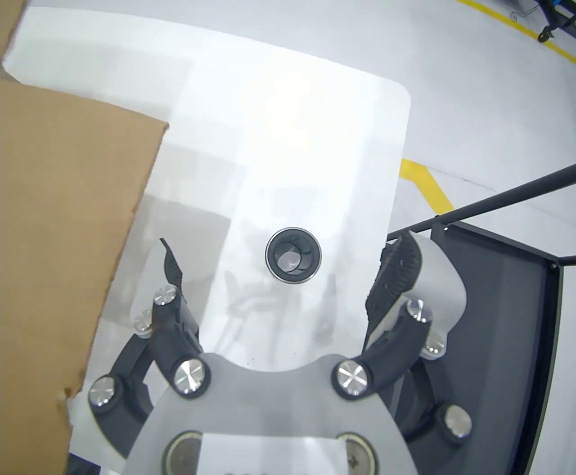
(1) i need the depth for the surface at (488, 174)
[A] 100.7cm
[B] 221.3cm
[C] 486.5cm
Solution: A
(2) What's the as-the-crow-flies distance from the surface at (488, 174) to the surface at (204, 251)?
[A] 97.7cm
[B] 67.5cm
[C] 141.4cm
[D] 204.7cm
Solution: C
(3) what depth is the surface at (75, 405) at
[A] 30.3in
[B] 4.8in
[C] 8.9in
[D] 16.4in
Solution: C
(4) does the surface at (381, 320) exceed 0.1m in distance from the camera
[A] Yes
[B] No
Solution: B
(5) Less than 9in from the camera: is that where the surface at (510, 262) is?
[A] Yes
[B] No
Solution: B
